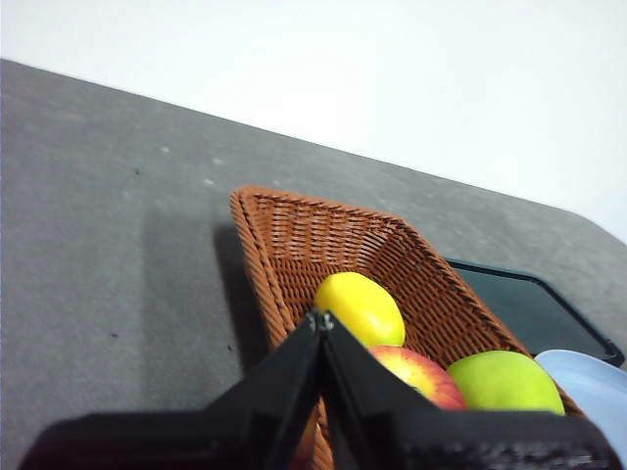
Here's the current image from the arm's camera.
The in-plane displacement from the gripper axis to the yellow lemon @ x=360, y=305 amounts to 2.5 centimetres right and 7.9 centimetres down.
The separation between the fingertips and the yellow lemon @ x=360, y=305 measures 18.1 centimetres.
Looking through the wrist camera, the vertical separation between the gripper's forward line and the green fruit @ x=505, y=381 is 9.3 centimetres down.
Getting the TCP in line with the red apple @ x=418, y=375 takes 4.9 centimetres right and 7.7 centimetres down.
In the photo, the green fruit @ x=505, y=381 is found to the right of the gripper.
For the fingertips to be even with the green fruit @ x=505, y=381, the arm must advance 10.0 centimetres.
